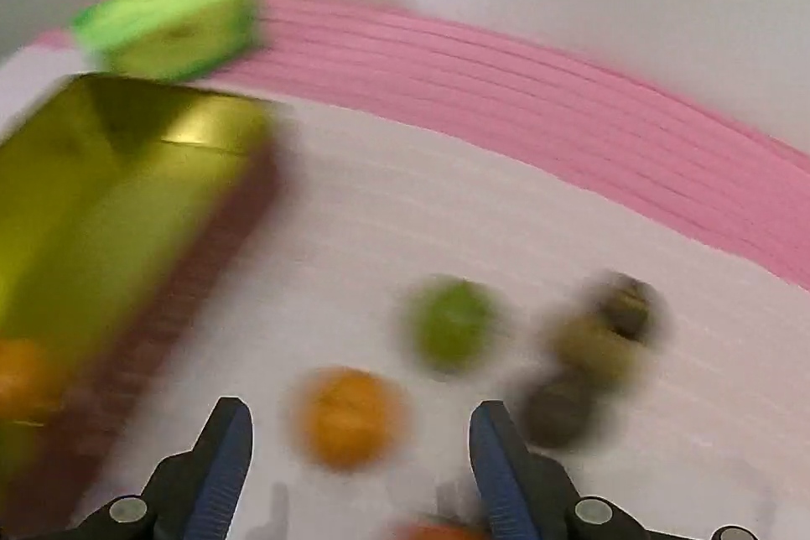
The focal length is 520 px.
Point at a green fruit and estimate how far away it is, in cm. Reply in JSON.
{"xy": [455, 311], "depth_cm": 19.5}
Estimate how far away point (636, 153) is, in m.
0.289
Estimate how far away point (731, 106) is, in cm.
30.6
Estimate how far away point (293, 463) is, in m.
0.193
